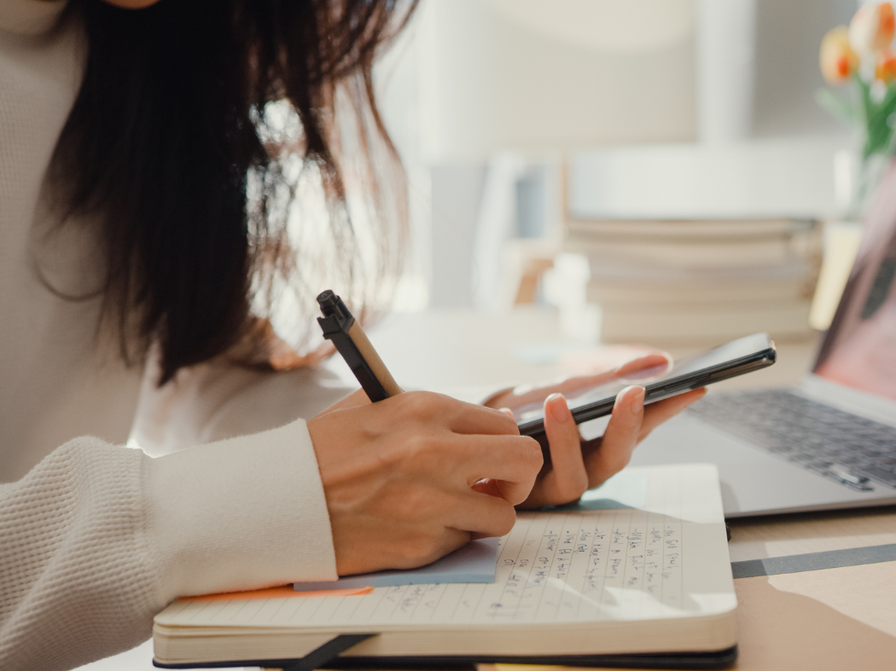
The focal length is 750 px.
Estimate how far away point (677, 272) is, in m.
1.072
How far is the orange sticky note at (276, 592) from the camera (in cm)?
33.8
